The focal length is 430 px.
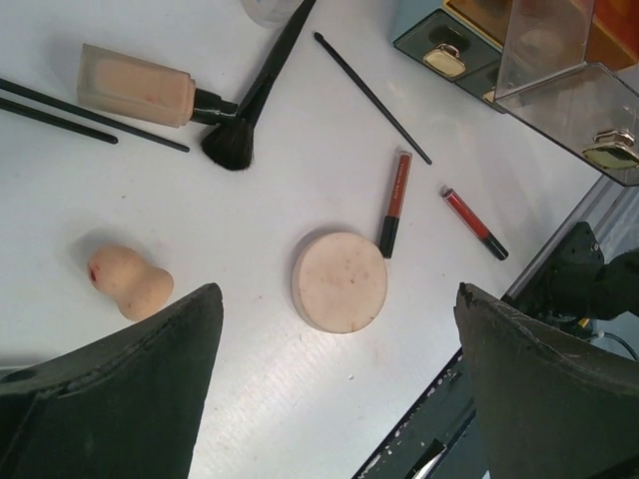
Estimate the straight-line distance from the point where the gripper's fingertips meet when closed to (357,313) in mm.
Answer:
227

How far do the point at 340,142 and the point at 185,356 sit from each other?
0.300 m

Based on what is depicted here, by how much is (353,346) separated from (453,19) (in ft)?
0.960

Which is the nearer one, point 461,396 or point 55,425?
point 55,425

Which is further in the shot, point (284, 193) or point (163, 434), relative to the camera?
point (284, 193)

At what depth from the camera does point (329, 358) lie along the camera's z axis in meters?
0.371

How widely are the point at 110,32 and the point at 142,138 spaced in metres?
0.076

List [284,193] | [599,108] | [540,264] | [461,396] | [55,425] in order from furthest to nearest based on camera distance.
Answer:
[540,264]
[461,396]
[284,193]
[599,108]
[55,425]

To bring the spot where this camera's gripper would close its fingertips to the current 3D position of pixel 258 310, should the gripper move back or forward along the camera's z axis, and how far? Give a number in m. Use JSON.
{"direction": "forward", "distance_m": 0.195}

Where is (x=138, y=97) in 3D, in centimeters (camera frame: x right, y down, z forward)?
(-11.8, -9.3, 28.5)

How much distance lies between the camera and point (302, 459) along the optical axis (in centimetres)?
35.5

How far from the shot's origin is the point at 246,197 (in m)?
0.344

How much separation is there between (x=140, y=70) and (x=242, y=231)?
131 millimetres

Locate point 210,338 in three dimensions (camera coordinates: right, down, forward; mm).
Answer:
(-34, 31, 137)

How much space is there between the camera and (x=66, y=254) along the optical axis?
28.9 centimetres

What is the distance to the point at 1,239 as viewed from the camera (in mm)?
275

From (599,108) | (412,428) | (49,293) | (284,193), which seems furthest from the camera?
(412,428)

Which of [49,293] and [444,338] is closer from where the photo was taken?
[49,293]

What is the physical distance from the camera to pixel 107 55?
10.93 inches

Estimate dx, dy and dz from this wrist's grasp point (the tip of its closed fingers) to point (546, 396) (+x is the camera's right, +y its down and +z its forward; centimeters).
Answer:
(3.7, 1.2, -6.9)

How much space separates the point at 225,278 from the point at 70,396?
26.9 centimetres

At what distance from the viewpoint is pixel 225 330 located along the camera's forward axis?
33.2 cm

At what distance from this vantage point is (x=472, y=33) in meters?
0.357

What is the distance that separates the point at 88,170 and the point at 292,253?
159mm

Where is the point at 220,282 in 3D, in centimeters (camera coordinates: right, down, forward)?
(-7.5, 3.3, 33.2)

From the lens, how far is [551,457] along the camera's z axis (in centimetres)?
7.9

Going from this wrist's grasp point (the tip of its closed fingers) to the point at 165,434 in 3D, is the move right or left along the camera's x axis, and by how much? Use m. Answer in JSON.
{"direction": "left", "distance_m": 0.043}
